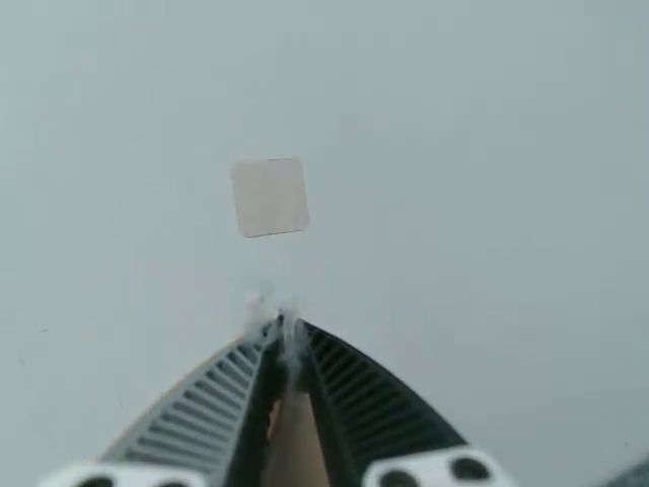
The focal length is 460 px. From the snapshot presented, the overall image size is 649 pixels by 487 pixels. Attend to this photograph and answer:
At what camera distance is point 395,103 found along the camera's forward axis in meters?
0.379

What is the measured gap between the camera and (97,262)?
313mm

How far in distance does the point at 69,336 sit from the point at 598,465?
51.0cm

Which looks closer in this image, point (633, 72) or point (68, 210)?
point (68, 210)

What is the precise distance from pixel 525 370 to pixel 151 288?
344mm

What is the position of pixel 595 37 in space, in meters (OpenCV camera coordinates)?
(0.253, -0.194, 0.425)

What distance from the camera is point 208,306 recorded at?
0.337 m

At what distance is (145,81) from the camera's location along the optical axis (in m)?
0.321

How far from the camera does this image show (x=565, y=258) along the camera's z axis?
17.61 inches

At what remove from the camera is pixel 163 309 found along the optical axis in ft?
1.073

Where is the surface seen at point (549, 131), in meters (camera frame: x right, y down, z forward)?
(0.208, -0.106, 0.424)

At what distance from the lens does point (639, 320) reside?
1.596ft

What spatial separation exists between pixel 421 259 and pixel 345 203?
8.5 centimetres

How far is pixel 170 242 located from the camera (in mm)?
329

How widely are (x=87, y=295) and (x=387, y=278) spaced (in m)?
0.227

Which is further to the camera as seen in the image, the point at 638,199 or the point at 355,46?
the point at 638,199

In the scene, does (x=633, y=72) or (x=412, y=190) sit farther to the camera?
(x=633, y=72)

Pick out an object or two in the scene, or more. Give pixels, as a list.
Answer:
- brown paper cup (292, 437)
